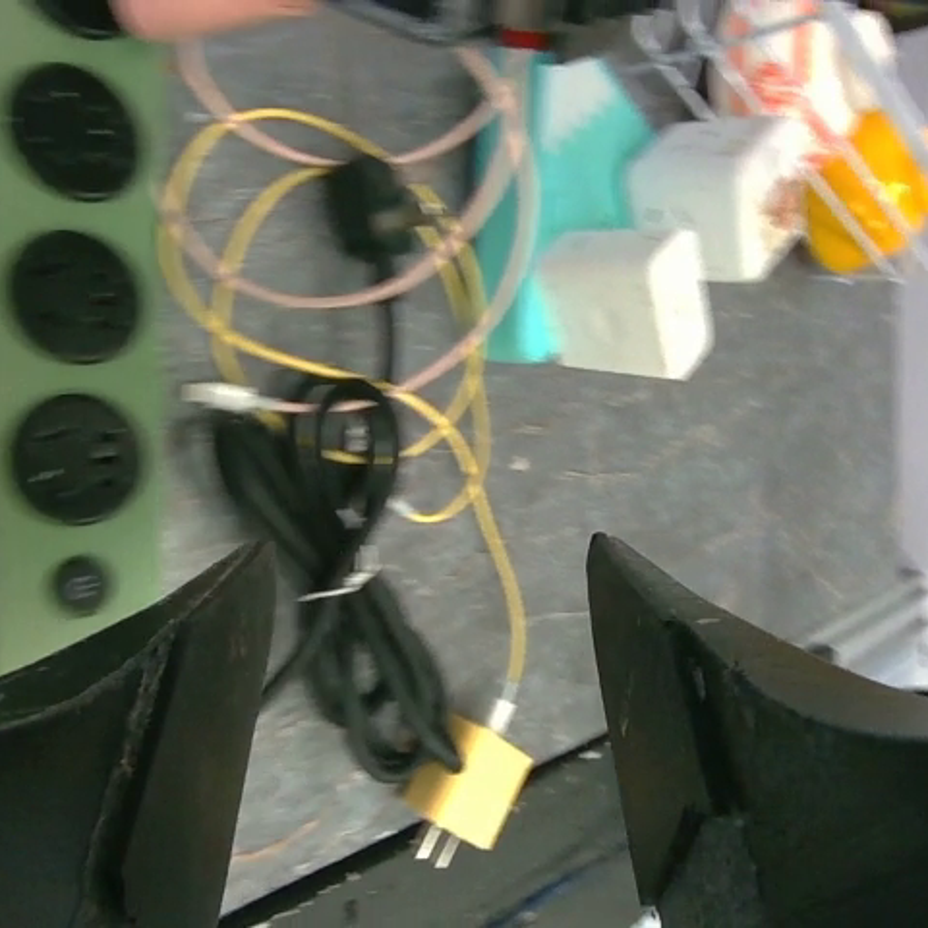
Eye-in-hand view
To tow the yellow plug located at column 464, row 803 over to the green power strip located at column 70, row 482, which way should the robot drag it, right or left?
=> Left
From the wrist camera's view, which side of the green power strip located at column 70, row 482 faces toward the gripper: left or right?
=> Right
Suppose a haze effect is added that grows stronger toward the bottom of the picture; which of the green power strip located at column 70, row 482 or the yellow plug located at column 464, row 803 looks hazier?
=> The yellow plug
